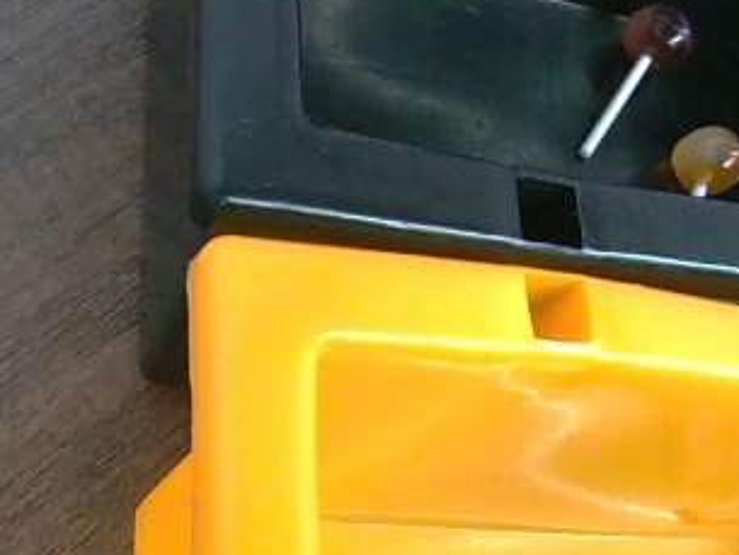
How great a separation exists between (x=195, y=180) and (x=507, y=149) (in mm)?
133

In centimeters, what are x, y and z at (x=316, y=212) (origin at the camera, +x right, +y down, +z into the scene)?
(-0.5, -0.6, 8.8)

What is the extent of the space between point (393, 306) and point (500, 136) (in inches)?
5.13

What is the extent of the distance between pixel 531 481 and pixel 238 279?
0.07 m

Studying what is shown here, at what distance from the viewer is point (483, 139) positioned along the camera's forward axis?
210 millimetres

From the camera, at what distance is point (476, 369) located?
9.3cm

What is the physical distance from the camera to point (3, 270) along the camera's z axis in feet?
0.50

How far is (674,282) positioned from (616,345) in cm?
1.3

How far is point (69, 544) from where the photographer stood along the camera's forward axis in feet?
0.46

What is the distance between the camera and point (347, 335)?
3.34 inches

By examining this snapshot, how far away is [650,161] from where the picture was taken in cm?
22.5

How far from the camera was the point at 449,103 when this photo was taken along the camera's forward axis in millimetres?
210

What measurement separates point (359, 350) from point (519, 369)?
1.8 centimetres

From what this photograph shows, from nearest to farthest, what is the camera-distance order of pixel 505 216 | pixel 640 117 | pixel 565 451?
pixel 505 216 < pixel 565 451 < pixel 640 117

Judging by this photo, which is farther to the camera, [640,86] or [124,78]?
[640,86]

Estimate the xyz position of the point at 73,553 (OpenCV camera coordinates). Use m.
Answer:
(-0.045, 0.042, 0.139)

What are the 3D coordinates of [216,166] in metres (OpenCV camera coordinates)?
(-0.014, -0.010, 0.087)

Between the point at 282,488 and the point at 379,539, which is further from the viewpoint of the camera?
the point at 379,539

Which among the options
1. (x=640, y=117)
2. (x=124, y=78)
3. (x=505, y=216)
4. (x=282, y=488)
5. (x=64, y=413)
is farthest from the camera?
(x=640, y=117)

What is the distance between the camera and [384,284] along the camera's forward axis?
0.291 ft

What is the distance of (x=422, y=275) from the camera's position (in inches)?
3.59

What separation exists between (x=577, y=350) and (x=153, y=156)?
0.301 feet
